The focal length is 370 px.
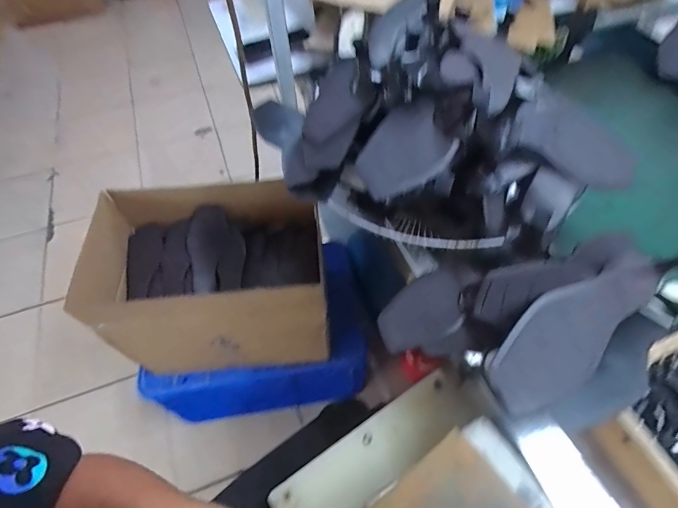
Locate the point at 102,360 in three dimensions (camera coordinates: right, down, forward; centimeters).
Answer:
(-95.1, 42.9, 150.7)

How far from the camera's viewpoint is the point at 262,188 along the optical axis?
824 mm

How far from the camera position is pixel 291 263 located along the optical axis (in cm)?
88.6

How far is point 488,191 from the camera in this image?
0.447 m

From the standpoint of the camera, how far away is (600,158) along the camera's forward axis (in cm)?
97.8

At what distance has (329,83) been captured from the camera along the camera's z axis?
0.524 m

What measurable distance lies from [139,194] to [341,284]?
58.8 cm

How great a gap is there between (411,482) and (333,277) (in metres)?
0.791

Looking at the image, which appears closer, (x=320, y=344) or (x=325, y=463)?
(x=325, y=463)

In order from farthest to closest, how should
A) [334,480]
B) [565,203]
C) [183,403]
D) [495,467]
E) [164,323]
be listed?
[183,403], [164,323], [334,480], [565,203], [495,467]

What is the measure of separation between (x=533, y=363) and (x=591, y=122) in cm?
84.1

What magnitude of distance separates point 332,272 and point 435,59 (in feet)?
2.576

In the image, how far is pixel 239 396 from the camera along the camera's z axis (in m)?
1.006

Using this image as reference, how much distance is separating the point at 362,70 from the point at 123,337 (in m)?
0.662

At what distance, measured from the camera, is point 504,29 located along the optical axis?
0.578 m

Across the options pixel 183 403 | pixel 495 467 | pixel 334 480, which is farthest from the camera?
pixel 183 403

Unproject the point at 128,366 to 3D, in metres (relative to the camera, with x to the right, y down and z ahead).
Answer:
(-0.872, 0.467, 1.551)

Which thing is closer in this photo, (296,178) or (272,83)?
(296,178)

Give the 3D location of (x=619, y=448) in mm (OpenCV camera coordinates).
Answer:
(264, 182, 351)

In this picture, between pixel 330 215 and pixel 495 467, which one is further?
pixel 330 215

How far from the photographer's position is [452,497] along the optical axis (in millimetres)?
343

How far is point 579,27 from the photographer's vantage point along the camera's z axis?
87.9 cm

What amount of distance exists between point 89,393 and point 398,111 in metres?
1.292
